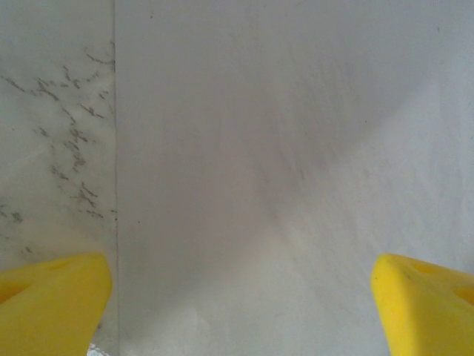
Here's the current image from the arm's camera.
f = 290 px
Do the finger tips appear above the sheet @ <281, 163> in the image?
no
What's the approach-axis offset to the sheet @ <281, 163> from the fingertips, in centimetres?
3.3
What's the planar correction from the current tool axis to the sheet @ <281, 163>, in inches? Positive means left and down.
-0.6, -0.8
